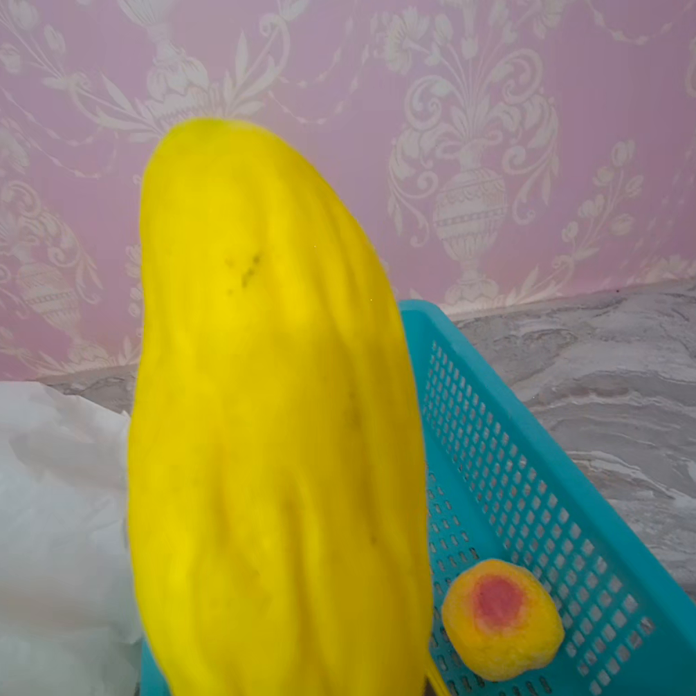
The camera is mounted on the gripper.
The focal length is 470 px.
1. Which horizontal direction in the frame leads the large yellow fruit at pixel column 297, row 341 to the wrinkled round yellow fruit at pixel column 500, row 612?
right
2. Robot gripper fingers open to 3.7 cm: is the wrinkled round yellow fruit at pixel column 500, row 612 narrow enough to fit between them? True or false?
false
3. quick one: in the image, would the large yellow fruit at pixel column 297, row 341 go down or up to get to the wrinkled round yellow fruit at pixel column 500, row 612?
down
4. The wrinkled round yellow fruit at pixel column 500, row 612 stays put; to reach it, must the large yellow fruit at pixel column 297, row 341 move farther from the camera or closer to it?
farther
